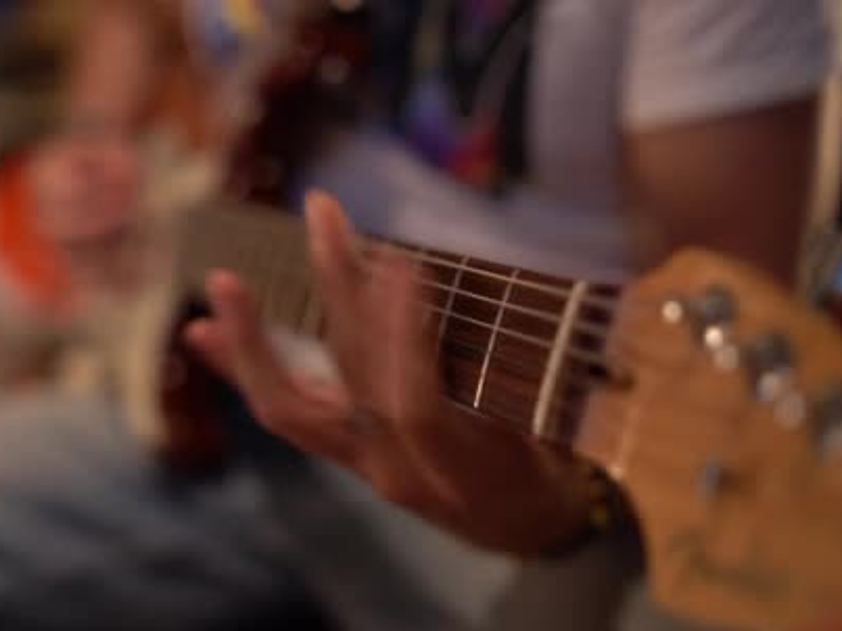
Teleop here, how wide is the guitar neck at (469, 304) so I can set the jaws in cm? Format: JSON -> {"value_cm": 4.8}
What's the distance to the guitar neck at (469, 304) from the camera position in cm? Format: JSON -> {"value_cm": 55.7}
